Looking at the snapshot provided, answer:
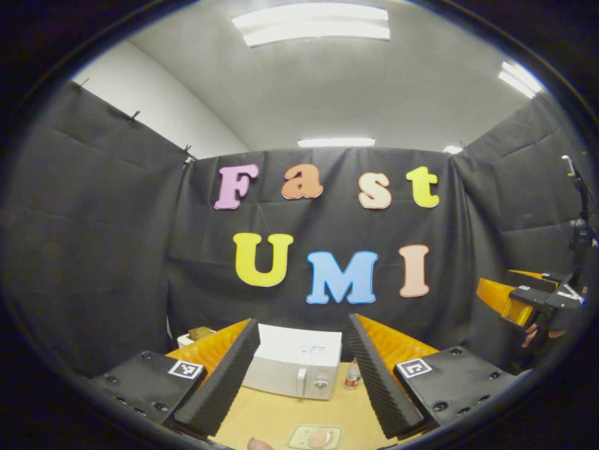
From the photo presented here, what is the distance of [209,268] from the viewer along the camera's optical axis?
111.2 centimetres

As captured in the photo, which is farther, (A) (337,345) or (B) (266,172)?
(B) (266,172)

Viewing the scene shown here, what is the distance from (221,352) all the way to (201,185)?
1.471m

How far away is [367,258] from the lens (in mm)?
1004

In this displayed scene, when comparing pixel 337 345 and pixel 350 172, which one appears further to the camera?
pixel 350 172

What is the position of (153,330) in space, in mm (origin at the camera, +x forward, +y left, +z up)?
(835, 941, -760)

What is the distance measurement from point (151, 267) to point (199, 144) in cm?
209.8

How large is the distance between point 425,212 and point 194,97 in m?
3.158

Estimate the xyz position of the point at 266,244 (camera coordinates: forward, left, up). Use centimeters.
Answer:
(111.7, 18.7, -12.3)

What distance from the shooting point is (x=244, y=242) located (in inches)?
44.65

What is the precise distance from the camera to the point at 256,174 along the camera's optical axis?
125.7cm

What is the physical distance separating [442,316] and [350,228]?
0.812 metres

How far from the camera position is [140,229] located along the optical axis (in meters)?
0.939

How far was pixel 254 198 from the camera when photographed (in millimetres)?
1219

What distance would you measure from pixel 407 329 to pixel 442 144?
3.085m

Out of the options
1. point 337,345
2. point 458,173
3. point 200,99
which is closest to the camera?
point 337,345

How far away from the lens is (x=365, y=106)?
7.042ft

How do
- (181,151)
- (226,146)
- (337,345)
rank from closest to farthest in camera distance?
(337,345) < (181,151) < (226,146)

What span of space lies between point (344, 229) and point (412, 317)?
0.703 m

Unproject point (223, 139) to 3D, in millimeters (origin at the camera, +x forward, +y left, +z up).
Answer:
(2812, 1252, 1583)

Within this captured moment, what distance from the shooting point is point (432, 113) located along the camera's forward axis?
5.782ft

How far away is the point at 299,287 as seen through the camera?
1.038 metres
